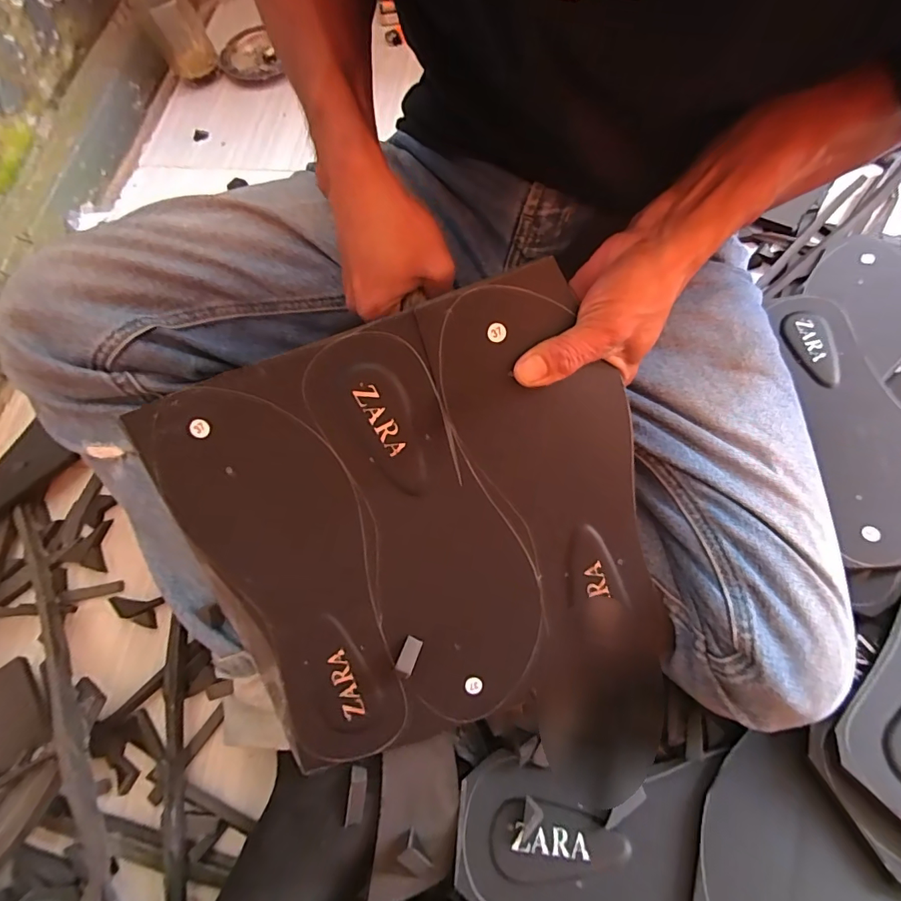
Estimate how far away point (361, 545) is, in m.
0.273
